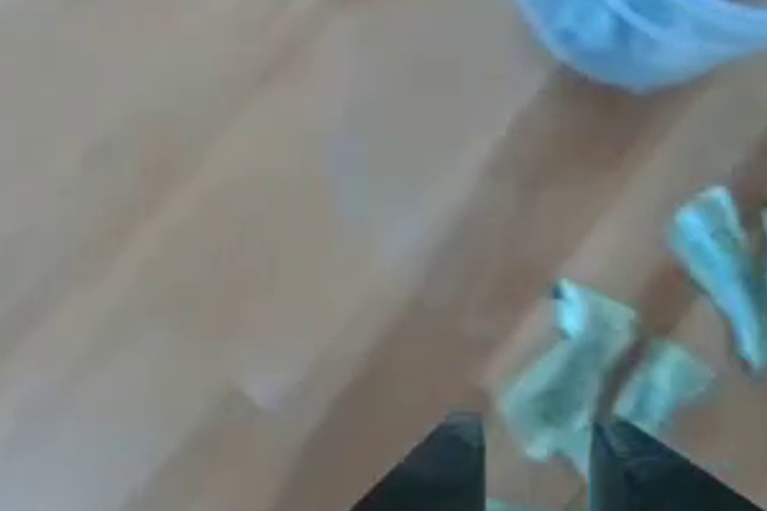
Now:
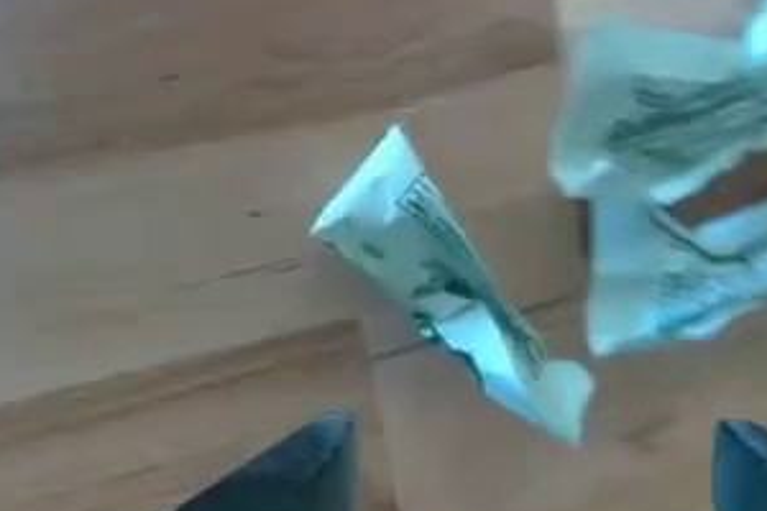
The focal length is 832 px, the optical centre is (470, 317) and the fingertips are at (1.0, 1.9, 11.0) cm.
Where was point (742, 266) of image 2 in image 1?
[641, 417]
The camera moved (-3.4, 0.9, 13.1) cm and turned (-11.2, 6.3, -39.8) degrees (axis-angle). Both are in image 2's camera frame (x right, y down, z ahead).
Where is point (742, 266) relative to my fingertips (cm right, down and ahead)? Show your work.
In image 1: (641, 417)
Lens distortion: small
Without the rotation = (641, 417) rotated by (11.2, -6.3, 39.8) degrees = (506, 320)
Shift in x = 506 - 742 = -236 px
Pixels from centre = 506 - 470 = 36 px
Depth = (focal length · move right - pixels from centre · move ahead) / shift = (832 · (-3.4) - 36 · 13.1) / (-236) = (-2828.8 - 471.6) / (-236) = -3300.4 / (-236) = 14.0 cm
Right of the camera = (x - centre x) · depth / focal length = (742 - 470) · 14.0 / 832 = 4.6 cm
Down from the camera = (y - centre y) · depth / focal length = (266 - 317) · 14.0 / 832 = -0.9 cm
From the fingertips = (right, down, depth) - fingertips = (4.6, -0.9, 14.0) - (1.0, 1.9, 11.0) = (3.6, -2.8, 3.0) cm
If I closed now, would that point be between the fingertips? no
